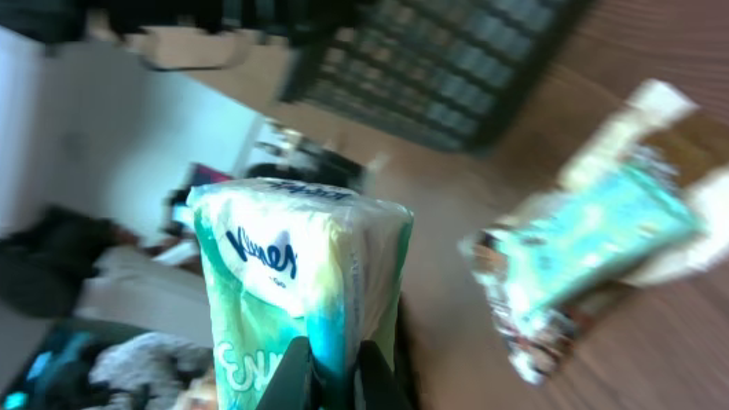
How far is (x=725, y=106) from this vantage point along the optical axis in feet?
1.057

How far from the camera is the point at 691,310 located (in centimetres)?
28.3

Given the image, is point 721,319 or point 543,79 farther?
point 543,79

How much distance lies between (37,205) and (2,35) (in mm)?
150

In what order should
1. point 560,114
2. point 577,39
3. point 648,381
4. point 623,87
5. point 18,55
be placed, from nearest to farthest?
point 648,381, point 18,55, point 623,87, point 560,114, point 577,39

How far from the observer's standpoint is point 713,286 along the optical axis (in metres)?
0.278

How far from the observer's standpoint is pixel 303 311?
0.305 ft

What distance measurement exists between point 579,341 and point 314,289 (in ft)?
1.060

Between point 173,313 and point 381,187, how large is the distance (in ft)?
1.822

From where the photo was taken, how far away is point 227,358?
0.114 metres

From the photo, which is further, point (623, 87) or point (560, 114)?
point (560, 114)

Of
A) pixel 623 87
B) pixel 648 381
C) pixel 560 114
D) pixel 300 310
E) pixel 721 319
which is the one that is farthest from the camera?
pixel 560 114

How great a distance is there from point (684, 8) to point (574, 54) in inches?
4.91

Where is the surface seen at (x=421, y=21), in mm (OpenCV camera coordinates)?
(61, -198, 478)

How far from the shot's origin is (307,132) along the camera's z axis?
3.017 ft

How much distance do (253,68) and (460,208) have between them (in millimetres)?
485

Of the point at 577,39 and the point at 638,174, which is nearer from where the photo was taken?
the point at 638,174

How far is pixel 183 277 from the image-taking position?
441 millimetres

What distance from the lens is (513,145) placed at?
54.6 cm

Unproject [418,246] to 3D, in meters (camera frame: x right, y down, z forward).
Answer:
(0.078, 0.061, 0.655)

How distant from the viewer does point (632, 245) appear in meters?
0.294

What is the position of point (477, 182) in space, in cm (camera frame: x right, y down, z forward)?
(14.7, -3.0, 58.6)

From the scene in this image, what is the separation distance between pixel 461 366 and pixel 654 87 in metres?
0.311
